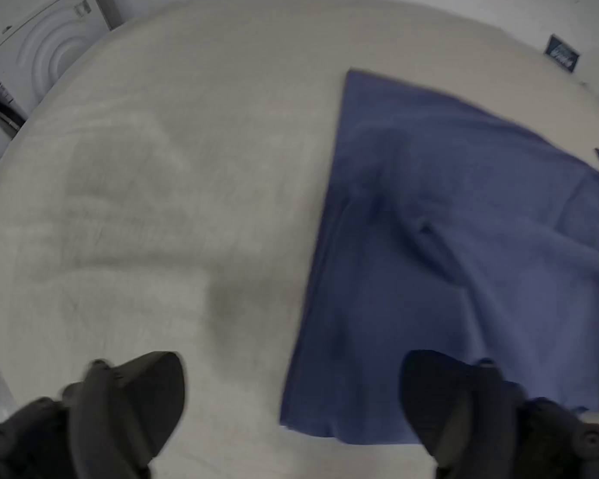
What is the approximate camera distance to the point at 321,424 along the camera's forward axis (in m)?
0.116

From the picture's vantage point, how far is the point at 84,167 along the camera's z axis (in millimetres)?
209

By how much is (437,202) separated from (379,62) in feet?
0.681

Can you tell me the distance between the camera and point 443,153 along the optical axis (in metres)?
0.182

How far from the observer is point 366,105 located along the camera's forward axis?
20.7 centimetres

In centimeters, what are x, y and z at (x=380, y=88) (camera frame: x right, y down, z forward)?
(8.7, -15.9, 21.9)

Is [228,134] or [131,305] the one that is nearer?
[131,305]

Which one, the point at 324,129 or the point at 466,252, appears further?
the point at 324,129

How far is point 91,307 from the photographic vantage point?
0.148 metres

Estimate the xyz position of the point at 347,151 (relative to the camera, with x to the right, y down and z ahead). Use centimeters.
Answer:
(3.8, -7.0, 18.5)

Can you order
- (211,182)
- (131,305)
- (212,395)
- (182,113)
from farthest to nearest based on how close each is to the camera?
(182,113)
(211,182)
(131,305)
(212,395)

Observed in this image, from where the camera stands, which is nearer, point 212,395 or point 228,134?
point 212,395

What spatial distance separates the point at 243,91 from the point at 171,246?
0.587 ft

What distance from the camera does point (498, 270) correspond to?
143 mm

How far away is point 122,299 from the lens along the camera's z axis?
0.150 metres

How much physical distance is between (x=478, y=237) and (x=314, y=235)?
0.124 meters

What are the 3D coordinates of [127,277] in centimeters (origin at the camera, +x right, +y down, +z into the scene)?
(-13.1, 2.9, 15.6)

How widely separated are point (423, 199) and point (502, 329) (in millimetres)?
114

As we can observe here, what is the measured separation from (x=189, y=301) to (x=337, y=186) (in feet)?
0.427

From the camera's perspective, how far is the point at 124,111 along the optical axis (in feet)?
0.789

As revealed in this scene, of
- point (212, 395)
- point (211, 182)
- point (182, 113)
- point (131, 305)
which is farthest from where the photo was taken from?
point (182, 113)

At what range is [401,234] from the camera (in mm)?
156

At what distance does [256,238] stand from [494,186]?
0.677 ft
